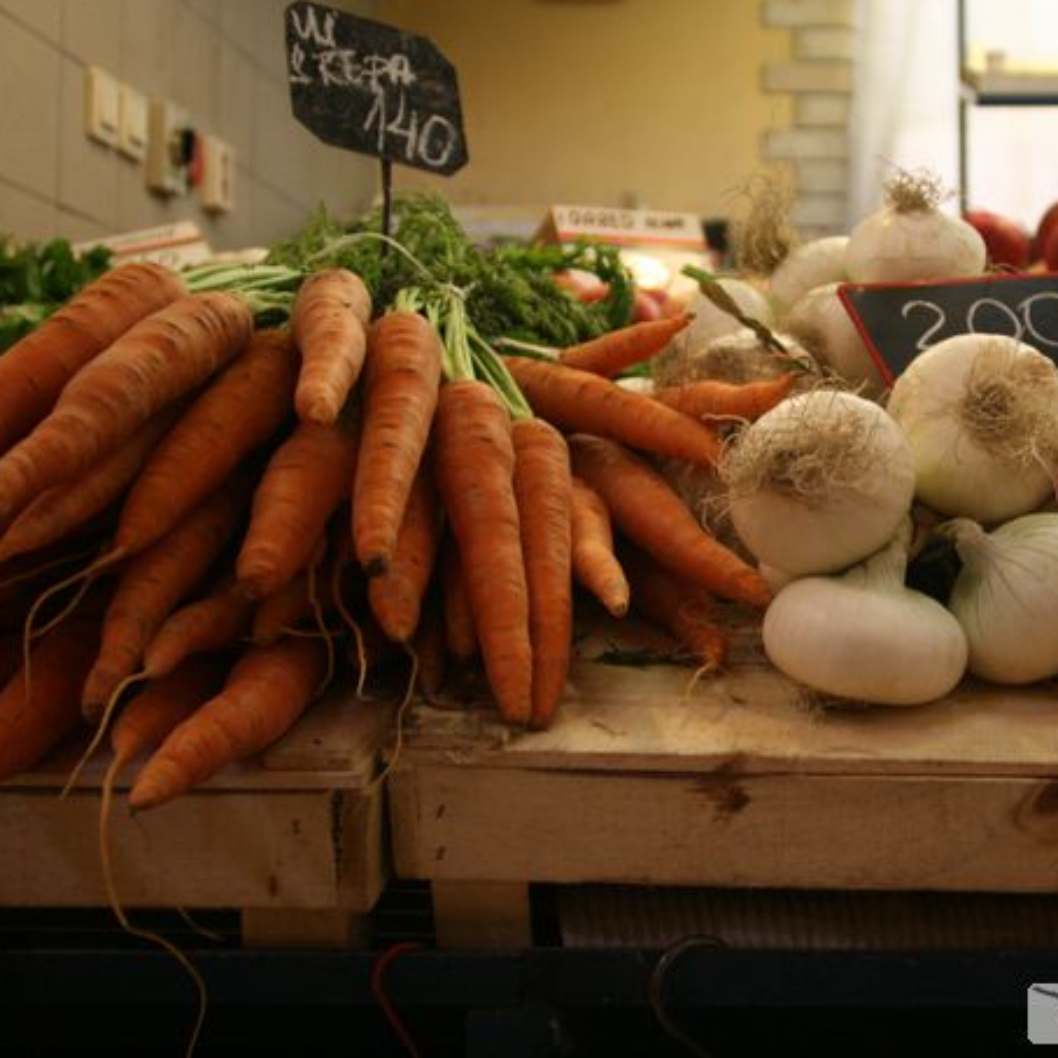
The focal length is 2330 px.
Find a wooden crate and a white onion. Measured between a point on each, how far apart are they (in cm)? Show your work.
Wooden crate: at (893, 795), depth ≈ 109.5 cm
White onion: at (865, 635), depth ≈ 112.8 cm
Offset across the image ≈ 7.4 cm
Depth offset = 112.8 − 109.5 = 3.3 cm
Straight-line distance = √(offset across the image² + depth offset²) = √(7.4² + 3.3²) = 8.1 cm
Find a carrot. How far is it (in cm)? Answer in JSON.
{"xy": [488, 534], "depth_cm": 119.0}
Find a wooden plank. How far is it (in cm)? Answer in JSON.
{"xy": [875, 830], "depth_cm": 109.8}
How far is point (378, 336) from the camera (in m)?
1.27
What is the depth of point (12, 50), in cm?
218.8
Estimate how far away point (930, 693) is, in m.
1.14
